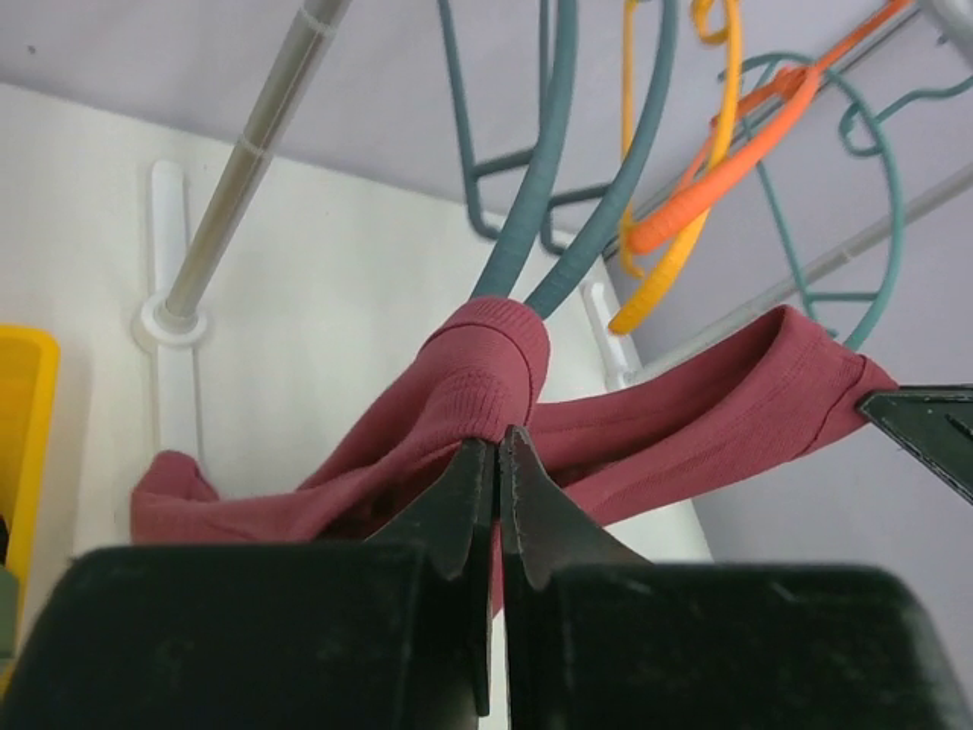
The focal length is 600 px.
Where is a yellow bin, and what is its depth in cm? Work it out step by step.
Position in the image: (28, 350)
Edges: (29, 329), (29, 571)
Apparent span = 571 - 329 = 242 px
True span ~ 17.2 cm
Distance from the camera = focal length * true span / apparent span = 600 * 17.2 / 242 = 42.6 cm
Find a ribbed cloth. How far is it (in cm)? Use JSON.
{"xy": [768, 396], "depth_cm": 27.8}
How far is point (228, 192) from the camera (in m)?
0.394
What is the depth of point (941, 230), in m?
0.687
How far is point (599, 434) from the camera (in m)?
0.290
